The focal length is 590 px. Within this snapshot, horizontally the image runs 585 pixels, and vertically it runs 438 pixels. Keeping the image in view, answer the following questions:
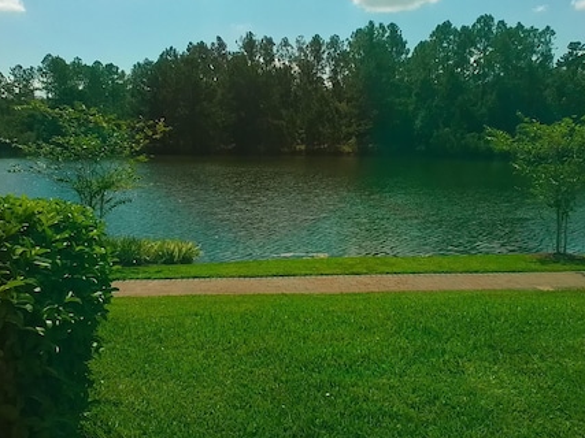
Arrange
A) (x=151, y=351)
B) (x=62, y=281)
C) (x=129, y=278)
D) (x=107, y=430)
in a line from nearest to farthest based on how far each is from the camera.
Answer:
(x=62, y=281)
(x=107, y=430)
(x=151, y=351)
(x=129, y=278)

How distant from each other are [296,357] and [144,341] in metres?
1.56

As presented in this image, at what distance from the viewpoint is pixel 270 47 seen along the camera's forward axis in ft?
254

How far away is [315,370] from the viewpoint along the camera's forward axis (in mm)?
4653

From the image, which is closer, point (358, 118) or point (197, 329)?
point (197, 329)

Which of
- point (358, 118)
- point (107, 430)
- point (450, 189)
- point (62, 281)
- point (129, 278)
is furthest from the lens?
point (358, 118)

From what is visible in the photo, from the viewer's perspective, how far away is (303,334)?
18.5 ft

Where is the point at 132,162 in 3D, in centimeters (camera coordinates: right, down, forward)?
(-456, -163, 1686)

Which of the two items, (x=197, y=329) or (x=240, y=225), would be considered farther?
(x=240, y=225)

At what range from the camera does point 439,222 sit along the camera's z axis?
79.6 ft

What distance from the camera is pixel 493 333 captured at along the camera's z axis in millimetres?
5580

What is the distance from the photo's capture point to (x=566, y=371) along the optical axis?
4.58 m

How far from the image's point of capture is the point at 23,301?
7.60 ft

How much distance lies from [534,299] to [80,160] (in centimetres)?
1270

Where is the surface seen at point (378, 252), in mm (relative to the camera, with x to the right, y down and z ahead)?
(2693, 1040, 18223)

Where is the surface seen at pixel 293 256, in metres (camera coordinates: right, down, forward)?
(0.05, 1.12, 17.56)

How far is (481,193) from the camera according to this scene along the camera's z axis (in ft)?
113

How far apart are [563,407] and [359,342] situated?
1860 millimetres

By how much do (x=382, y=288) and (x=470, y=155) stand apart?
62539mm

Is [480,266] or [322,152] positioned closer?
[480,266]

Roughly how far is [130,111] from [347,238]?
60220mm

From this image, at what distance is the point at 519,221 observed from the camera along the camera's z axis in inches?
964

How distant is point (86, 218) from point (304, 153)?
71359 mm
